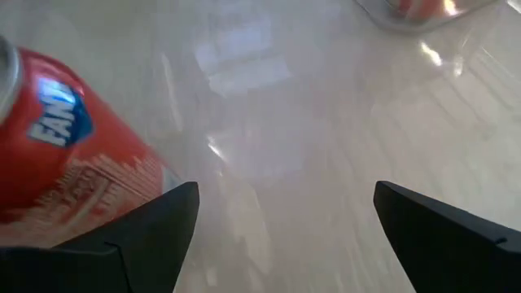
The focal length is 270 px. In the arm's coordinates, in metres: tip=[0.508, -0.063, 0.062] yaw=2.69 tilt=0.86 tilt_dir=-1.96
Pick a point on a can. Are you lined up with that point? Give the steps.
Can: at (56, 139)
Spot straight below the gripper: (289, 225)
Offset right in the picture ≈ -0.072 m
Offset up in the picture ≈ 0.004 m
Picture right, in the arm's axes = (cos(yaw), sin(yaw)) = (cos(2.69), sin(2.69)) = (-0.900, 0.436)
Picture up, in the arm's axes = (-sin(yaw), cos(yaw)) = (-0.436, -0.900)
Move = offset right · picture right + offset up · picture up = -0.072 · (-0.900, 0.436) + 0.004 · (-0.436, -0.900) = (0.063, -0.035) m
Goal = tip + move = (0.508, -0.063) + (0.063, -0.035) = (0.571, -0.098) m
Length of the move = √(0.063² + (-0.035)²) = 0.072 m
Lined up (within 0.02 m)? 0.072 ≥ 0.02, so no
